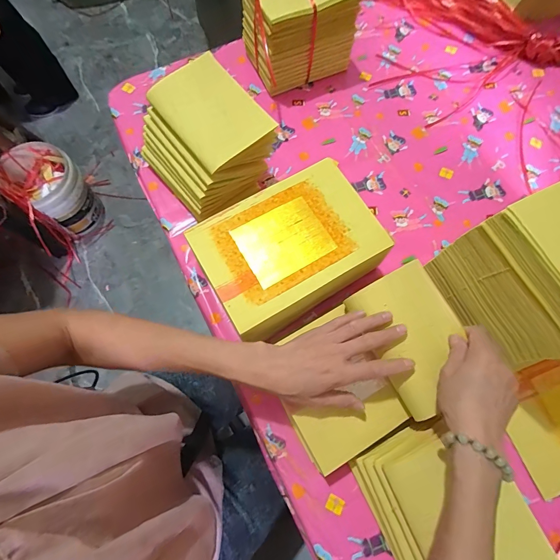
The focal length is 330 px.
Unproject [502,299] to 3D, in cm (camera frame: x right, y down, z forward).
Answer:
(25.4, 2.2, 37.7)

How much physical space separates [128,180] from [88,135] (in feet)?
1.064

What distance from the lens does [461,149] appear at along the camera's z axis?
58.1 cm

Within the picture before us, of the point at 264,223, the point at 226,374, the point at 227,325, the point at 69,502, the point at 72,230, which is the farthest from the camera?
the point at 72,230

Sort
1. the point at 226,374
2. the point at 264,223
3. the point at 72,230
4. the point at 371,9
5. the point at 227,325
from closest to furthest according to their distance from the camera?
1. the point at 226,374
2. the point at 264,223
3. the point at 227,325
4. the point at 371,9
5. the point at 72,230

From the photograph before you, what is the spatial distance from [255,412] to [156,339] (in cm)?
17.7

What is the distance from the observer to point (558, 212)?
327 millimetres

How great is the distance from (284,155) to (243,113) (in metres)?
0.151

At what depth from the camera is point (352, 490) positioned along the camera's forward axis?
1.373 ft

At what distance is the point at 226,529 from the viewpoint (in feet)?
1.662

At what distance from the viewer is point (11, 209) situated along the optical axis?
1.122 m

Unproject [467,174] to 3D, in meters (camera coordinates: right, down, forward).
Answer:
(0.321, -0.180, 0.566)

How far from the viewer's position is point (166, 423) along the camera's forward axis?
0.348 metres

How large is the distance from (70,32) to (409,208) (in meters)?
2.051

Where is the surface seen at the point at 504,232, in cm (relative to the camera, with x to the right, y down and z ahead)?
(23.1, -4.9, 34.0)

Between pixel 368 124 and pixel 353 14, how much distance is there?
0.164 m

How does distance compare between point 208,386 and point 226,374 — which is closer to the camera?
point 226,374

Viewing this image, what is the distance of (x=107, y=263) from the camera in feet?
4.376

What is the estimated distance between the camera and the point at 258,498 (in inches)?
21.54

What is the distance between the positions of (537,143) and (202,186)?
587mm

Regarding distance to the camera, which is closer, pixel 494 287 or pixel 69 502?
pixel 69 502

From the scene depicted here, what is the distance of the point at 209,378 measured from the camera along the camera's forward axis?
24.05 inches

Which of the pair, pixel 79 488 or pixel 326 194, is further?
pixel 326 194
